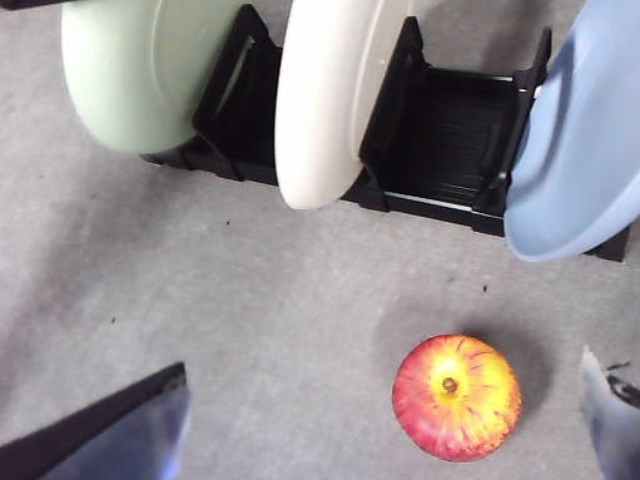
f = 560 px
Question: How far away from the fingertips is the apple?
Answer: 0.183 m

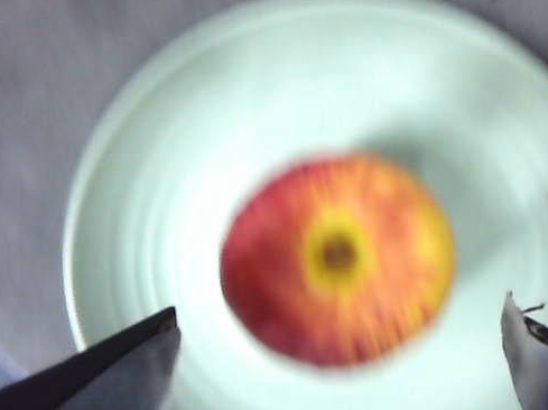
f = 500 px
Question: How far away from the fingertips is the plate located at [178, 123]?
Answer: 0.110 m

